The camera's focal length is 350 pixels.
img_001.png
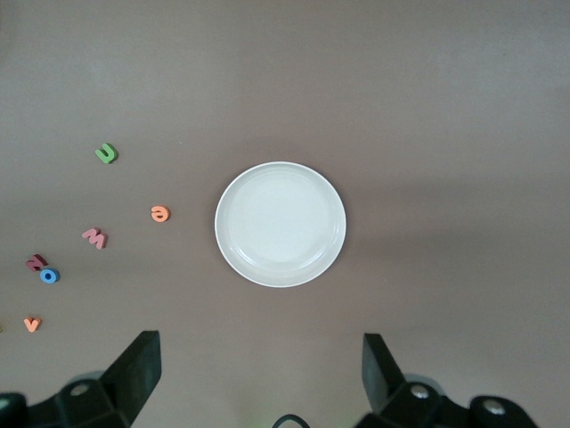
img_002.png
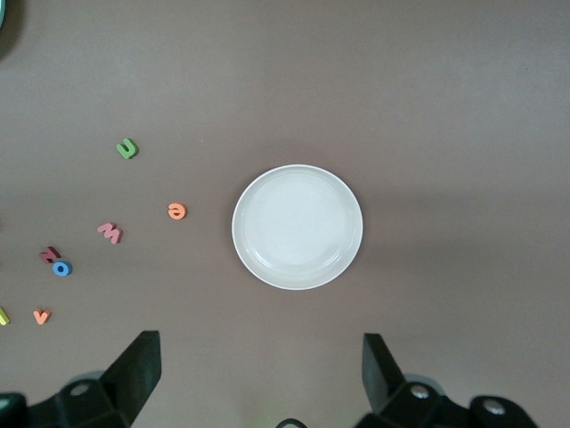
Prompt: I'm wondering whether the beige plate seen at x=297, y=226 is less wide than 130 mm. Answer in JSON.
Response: {"result": false}

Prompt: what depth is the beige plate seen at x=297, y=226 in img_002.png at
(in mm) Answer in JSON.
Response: {"result_mm": 543}

